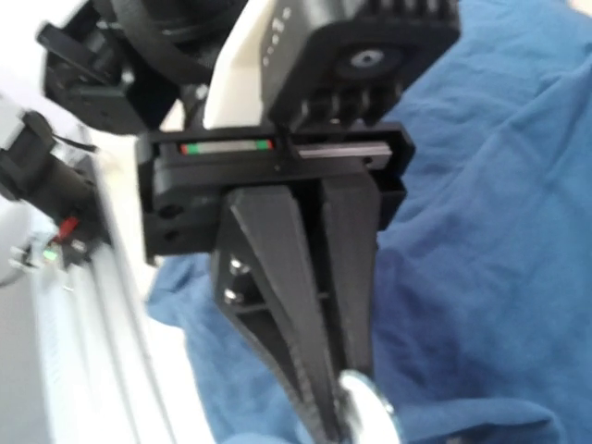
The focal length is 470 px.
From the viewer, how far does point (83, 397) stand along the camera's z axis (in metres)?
0.364

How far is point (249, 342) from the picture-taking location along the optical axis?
0.547ft

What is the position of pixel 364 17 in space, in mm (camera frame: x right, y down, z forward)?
(14, -39, 84)

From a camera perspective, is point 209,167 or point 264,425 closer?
point 209,167

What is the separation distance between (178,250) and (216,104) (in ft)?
0.185

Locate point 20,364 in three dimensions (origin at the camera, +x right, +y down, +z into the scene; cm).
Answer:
(-27.6, 14.5, 43.0)

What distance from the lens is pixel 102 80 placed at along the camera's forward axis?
0.719 feet

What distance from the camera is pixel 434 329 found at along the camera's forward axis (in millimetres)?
260

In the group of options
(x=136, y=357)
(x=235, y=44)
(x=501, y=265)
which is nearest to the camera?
(x=235, y=44)

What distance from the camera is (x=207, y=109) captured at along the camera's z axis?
0.157m

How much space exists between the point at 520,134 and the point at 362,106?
21.3cm

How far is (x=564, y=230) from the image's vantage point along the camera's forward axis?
0.254 metres

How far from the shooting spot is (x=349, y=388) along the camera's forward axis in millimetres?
129

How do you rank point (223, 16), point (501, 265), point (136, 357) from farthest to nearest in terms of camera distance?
point (136, 357) > point (501, 265) > point (223, 16)

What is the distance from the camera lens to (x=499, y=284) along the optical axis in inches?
10.10

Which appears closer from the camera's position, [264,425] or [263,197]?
[263,197]

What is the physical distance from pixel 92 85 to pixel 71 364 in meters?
0.278

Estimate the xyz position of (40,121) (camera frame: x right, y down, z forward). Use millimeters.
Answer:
(-260, -104, 449)

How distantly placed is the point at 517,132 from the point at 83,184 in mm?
459

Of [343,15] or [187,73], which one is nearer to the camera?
[343,15]

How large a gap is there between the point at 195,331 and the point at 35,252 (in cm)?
36.4

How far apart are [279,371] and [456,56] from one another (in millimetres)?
325

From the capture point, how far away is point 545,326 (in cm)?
23.3
